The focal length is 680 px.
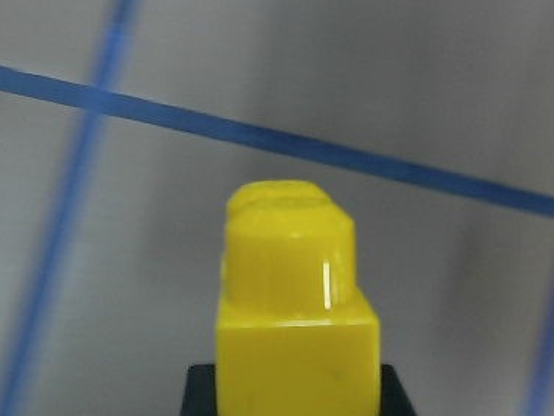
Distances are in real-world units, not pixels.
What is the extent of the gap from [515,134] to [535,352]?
0.347 feet

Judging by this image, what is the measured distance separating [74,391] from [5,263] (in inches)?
2.48

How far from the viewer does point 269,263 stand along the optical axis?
0.470ft

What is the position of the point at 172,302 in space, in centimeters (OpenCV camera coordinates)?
(-4.7, 4.2, 30.5)

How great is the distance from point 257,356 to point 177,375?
7.03 inches

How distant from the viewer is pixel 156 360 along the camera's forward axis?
30.5cm

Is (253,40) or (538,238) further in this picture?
(538,238)

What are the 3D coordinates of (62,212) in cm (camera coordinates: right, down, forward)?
(-9.4, 0.2, 29.6)

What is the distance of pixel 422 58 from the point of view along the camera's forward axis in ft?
1.052

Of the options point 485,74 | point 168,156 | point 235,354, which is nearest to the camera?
point 235,354

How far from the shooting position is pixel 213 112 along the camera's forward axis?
305mm

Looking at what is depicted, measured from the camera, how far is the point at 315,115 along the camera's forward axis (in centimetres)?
31.5

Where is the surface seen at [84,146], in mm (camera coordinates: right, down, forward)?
(-85, -27, 295)

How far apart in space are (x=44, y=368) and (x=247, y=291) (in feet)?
0.607

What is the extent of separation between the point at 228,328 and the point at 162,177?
0.172 metres

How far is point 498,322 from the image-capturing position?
0.340 metres

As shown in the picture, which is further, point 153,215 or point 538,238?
point 538,238

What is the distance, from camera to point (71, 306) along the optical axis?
0.297 meters

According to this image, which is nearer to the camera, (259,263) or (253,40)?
(259,263)

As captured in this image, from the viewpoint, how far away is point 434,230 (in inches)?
12.94

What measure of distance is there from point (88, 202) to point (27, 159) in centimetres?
3.2

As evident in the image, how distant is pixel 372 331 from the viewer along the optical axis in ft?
0.460

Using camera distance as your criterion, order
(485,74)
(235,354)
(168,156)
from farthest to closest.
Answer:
(485,74) > (168,156) > (235,354)
